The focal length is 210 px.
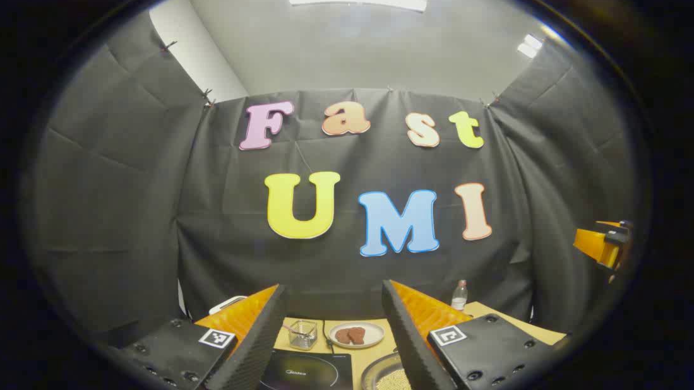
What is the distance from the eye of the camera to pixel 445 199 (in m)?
0.899

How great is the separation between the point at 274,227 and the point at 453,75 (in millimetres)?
2985

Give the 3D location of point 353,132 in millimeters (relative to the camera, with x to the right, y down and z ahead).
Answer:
(38, -382, 1036)

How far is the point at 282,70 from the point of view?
2.309 m

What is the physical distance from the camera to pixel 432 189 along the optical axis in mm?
919

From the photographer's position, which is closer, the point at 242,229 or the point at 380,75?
the point at 242,229

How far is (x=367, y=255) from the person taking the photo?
0.835m

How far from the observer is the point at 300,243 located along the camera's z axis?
845 mm

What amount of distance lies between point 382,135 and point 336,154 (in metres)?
0.276

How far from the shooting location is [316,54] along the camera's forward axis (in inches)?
80.33

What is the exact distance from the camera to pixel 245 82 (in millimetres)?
2473

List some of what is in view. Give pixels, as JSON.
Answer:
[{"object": "cooktop", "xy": [307, 380]}]

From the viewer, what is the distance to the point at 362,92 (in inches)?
45.52

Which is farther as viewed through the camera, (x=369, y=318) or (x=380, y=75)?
(x=380, y=75)

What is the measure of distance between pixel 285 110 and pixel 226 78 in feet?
6.723

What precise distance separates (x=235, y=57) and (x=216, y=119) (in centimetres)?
196.6

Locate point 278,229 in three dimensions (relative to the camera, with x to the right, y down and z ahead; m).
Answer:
(-0.302, 0.175, 0.850)
